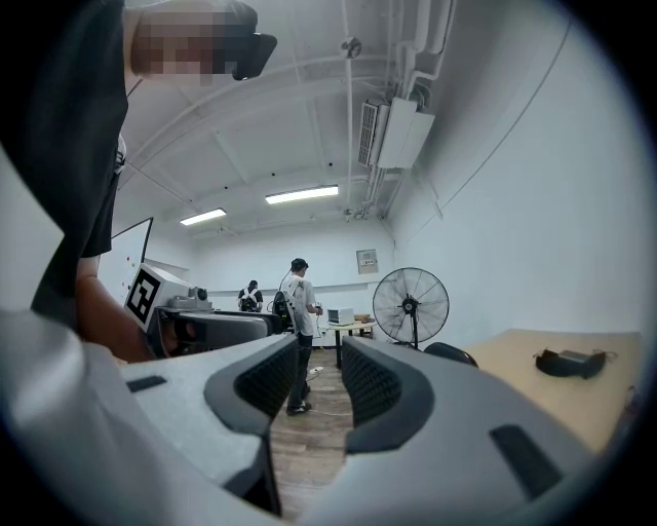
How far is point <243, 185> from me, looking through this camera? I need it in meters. 2.814 meters
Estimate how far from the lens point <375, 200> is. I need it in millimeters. 3162 millimeters
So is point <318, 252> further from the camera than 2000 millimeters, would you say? Yes
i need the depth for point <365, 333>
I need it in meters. 3.130 meters
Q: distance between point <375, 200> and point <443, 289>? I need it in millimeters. 2503 millimeters
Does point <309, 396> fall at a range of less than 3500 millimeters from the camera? Yes
